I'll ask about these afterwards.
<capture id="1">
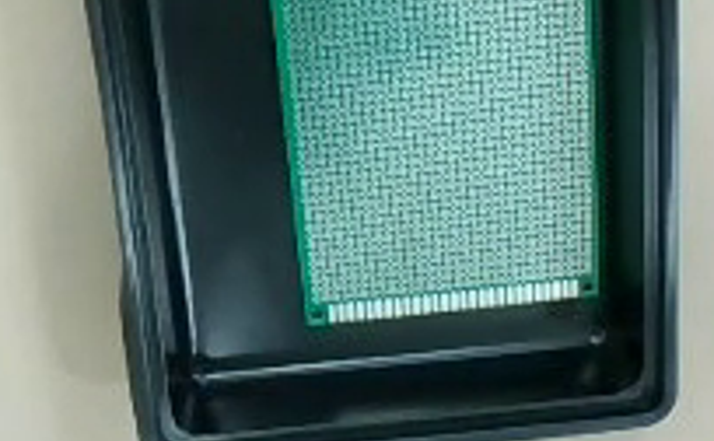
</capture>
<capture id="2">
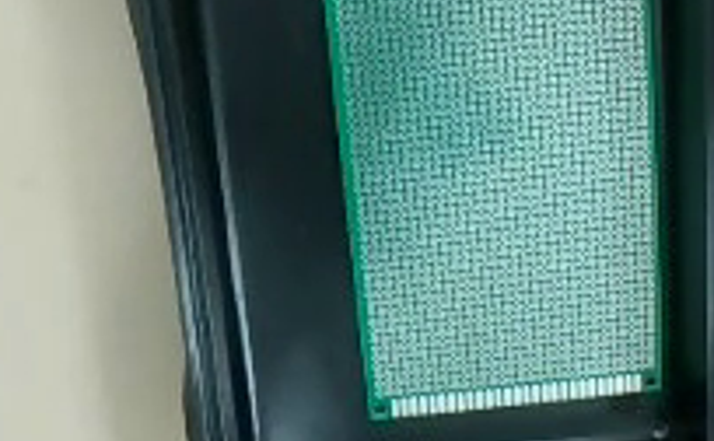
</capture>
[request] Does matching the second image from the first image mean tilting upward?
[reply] Yes.
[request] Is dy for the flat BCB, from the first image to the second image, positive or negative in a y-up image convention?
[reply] Negative.
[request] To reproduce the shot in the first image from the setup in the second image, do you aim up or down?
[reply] Down.
